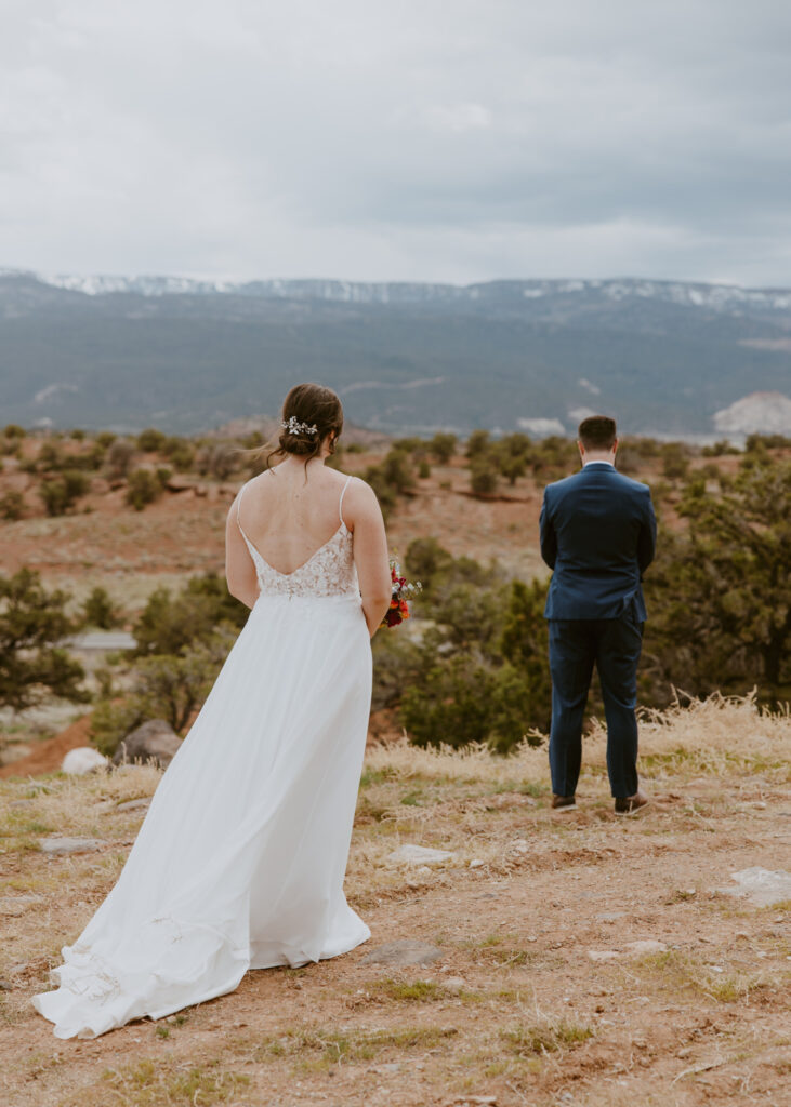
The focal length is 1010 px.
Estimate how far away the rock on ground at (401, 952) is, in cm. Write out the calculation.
Edges: (360, 961), (440, 950)
True size: about 33.9 cm
Size in the image = sqrt((440 - 360)^2 + (961 - 950)^2) = 81 px
Depth = focal length * true size / size in the image = 1010 * 33.9 / 81 = 422.7 cm
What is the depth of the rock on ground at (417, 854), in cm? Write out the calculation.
Edges: (391, 853), (451, 859)
True size: about 34.3 cm
Size in the image = sqrt((451 - 391)^2 + (859 - 853)^2) = 60 px
Depth = focal length * true size / size in the image = 1010 * 34.3 / 60 = 577.4 cm
